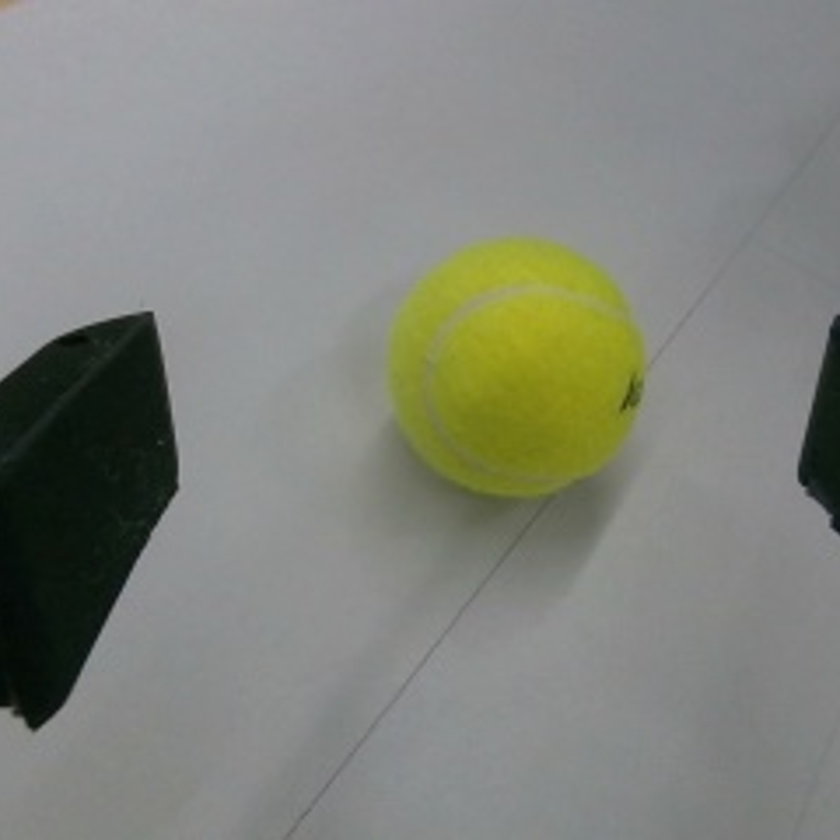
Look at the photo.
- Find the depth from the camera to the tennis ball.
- 0.169m or so.
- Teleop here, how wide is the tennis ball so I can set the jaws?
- Close to 0.062m.
